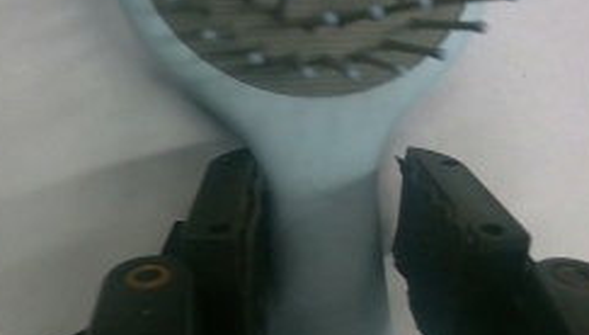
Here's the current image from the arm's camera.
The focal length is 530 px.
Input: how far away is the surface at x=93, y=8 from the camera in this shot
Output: 10.5 cm
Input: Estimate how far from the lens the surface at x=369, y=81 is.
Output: 8.7 cm
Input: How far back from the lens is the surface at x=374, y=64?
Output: 8.6 cm
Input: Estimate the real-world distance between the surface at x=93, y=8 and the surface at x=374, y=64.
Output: 5.9 cm
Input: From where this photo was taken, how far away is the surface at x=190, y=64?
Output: 8.4 cm
